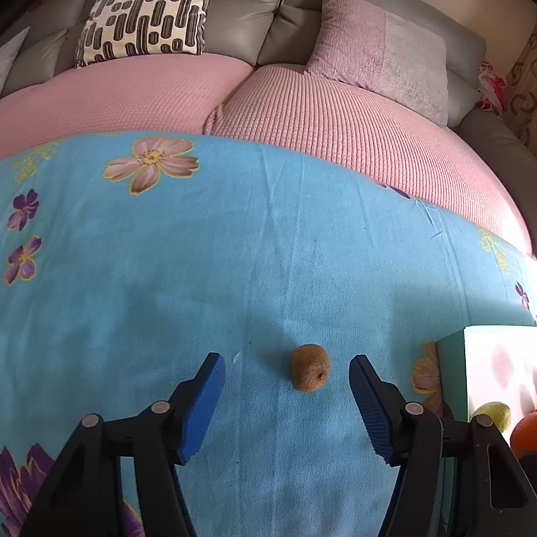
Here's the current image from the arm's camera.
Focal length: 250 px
- For the small brown fuzzy kiwi, is its width over 5 cm?
= no
